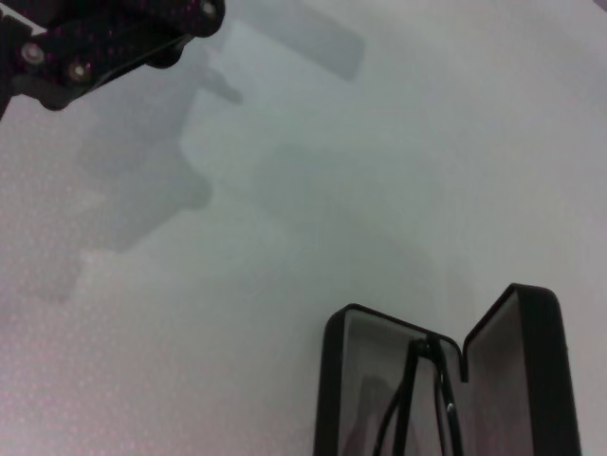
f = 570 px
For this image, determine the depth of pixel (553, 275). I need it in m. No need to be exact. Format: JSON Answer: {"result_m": 0.40}
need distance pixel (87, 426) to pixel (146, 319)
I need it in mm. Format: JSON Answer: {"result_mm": 44}
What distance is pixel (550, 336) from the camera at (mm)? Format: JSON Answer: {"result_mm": 201}
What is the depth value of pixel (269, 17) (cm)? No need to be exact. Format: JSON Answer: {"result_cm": 35}
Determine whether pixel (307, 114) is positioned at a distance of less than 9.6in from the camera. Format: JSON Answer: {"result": false}
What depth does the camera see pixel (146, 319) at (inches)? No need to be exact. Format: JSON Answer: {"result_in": 9}
